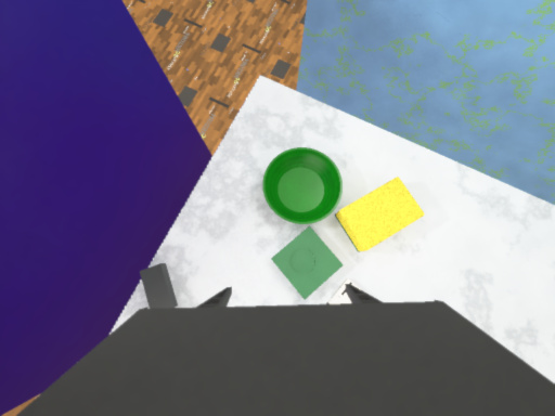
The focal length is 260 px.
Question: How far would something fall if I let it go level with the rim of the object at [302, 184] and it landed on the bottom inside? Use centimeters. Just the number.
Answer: 2.8

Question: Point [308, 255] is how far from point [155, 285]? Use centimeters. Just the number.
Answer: 23.1

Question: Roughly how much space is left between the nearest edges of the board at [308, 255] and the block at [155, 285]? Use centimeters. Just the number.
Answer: 15.7

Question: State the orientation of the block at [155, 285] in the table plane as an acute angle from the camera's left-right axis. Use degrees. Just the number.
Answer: 69

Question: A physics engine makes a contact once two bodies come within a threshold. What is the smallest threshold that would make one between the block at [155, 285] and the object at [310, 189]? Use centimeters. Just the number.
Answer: 18.4

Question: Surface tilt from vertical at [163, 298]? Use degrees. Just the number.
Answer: 89

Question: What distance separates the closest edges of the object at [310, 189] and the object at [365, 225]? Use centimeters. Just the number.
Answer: 0.7

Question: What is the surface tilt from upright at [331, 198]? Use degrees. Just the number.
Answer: 37

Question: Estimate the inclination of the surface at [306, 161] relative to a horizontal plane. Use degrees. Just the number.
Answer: 49

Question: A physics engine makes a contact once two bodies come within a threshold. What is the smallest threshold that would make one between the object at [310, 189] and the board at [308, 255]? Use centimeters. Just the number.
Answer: 0.9

